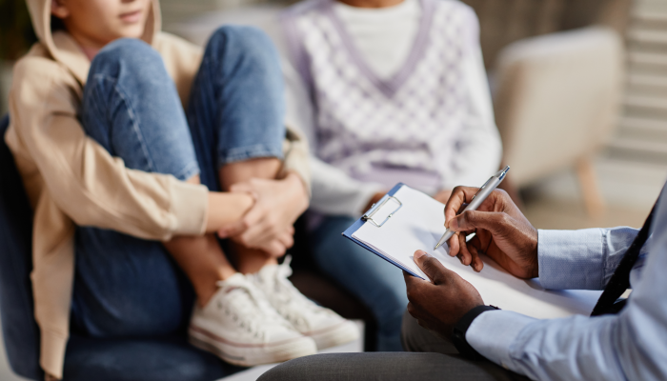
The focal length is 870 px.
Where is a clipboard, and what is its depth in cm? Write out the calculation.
Location: (427, 230)
Opposite edges: (364, 213), (587, 314)
Apparent size = √((587 − 364)² + (314 − 213)²) = 245 px
Physical size ≈ 28.2 cm
Distance from the camera = focal length × physical size / apparent size = 870 × 28.2 / 245 = 100.1 cm
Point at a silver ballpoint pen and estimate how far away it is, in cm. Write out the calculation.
Location: (477, 199)
Opposite edges: (434, 249), (508, 166)
Apparent size = √((508 − 434)² + (249 − 166)²) = 111 px
Physical size ≈ 12.8 cm
Distance from the camera = focal length × physical size / apparent size = 870 × 12.8 / 111 = 100.3 cm
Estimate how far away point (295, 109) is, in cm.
149.1
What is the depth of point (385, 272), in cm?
131.1
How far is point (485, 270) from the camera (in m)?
1.01
